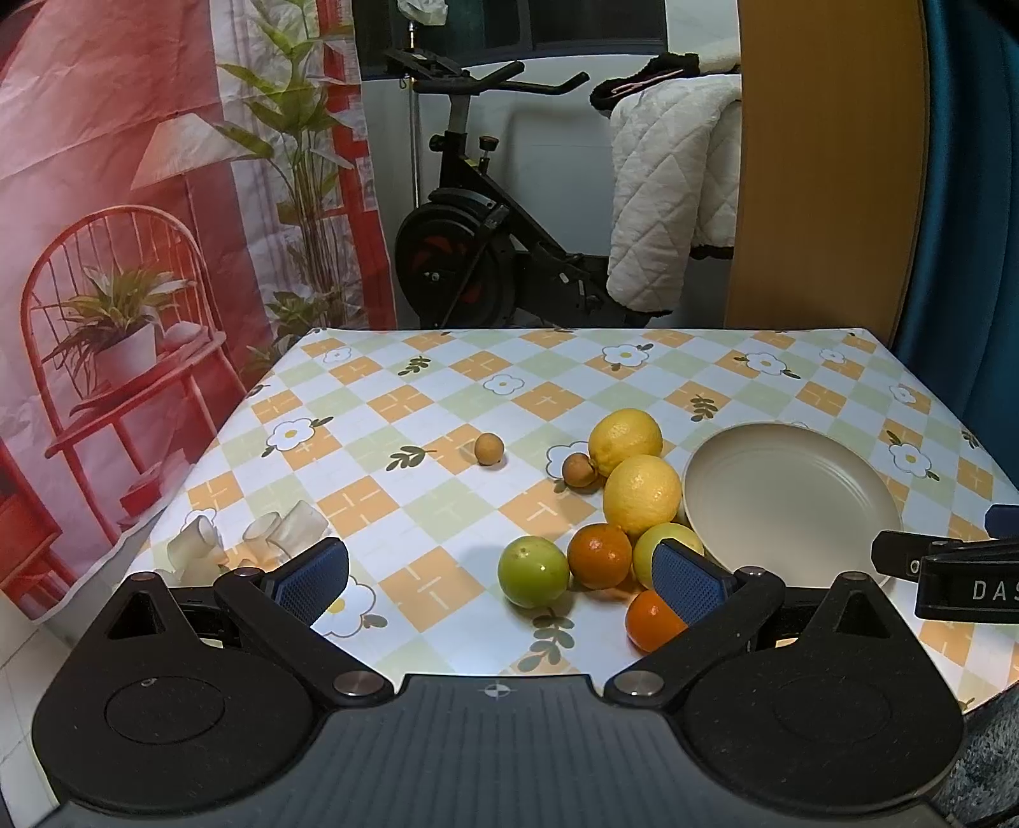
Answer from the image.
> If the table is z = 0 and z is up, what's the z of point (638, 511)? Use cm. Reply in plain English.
Its height is 3.7 centimetres.
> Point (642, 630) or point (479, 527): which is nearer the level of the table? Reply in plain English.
It's point (479, 527).
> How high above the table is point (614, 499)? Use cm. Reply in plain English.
It's 3.7 centimetres up.
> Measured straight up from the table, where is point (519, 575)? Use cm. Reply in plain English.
It's 3.6 centimetres up.
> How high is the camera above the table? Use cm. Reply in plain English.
It's 27.6 centimetres up.
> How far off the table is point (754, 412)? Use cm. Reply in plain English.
Its height is 0.0 centimetres.
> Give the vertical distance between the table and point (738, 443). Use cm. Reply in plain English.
It's 1.7 centimetres up.
